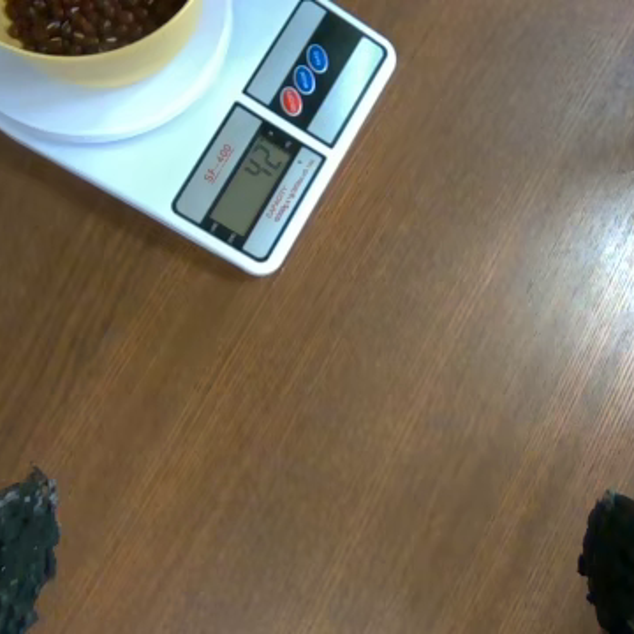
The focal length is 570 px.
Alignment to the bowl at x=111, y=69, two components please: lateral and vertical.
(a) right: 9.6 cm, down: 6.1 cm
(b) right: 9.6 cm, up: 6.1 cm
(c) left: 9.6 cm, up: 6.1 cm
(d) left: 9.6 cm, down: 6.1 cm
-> c
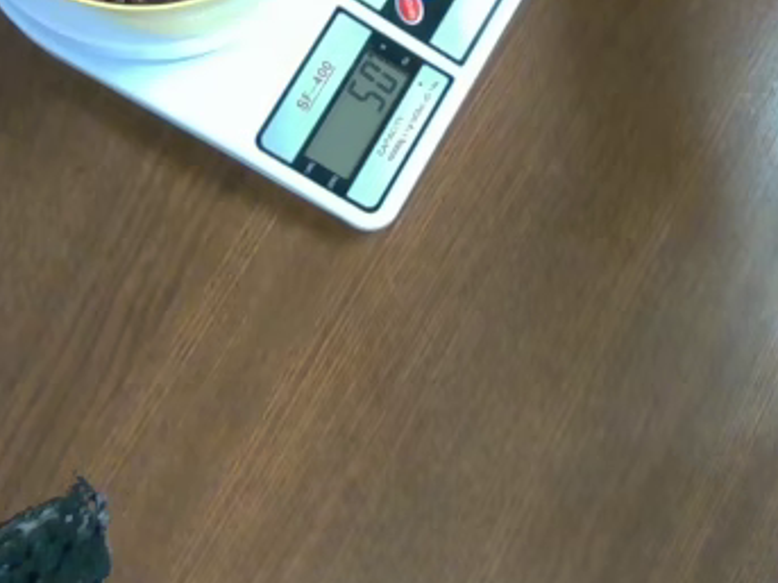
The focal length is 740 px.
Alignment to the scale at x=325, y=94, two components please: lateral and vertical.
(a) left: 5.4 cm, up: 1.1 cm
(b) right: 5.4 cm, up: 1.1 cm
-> a
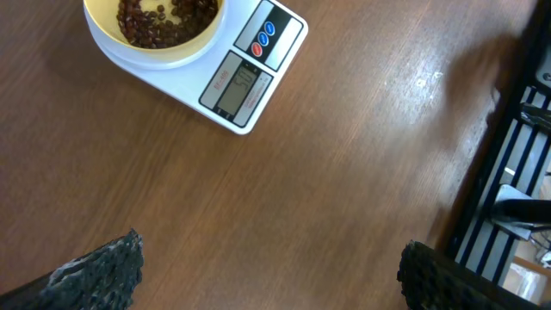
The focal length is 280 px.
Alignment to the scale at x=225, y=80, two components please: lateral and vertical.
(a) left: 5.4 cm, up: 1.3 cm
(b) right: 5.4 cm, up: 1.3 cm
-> a
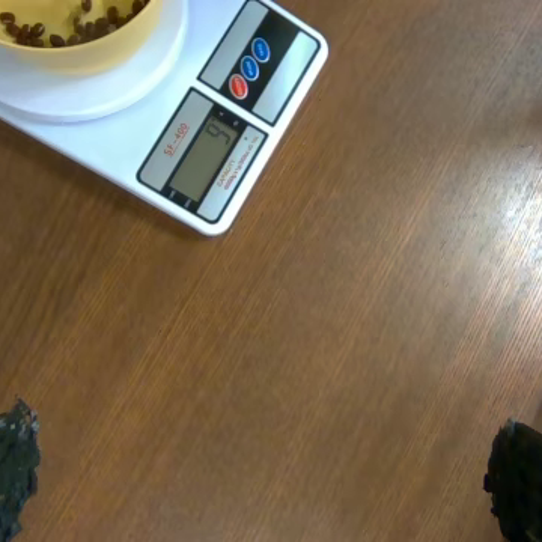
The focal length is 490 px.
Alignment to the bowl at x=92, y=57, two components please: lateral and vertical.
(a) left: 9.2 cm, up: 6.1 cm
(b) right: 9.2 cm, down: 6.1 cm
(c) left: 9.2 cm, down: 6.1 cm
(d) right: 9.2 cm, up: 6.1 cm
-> a
